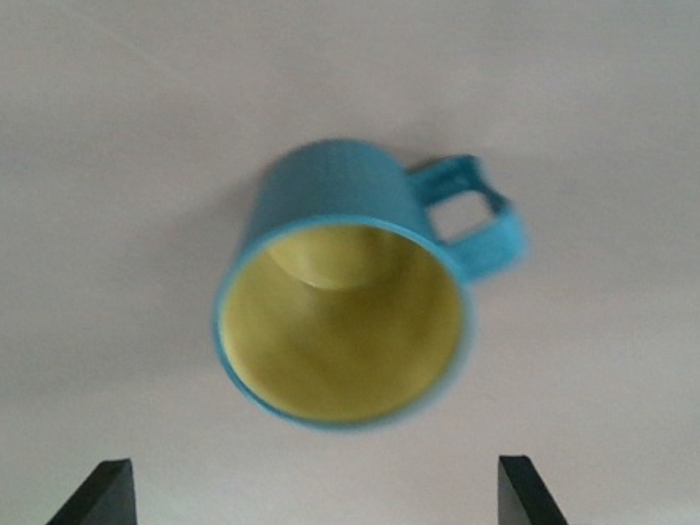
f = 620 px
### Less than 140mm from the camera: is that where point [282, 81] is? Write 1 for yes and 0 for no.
0

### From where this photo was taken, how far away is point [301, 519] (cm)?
37.3cm

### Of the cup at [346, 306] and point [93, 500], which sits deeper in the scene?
the cup at [346, 306]

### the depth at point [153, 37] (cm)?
25.0cm

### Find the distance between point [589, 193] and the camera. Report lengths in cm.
29.1cm

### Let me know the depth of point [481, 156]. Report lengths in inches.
10.9in

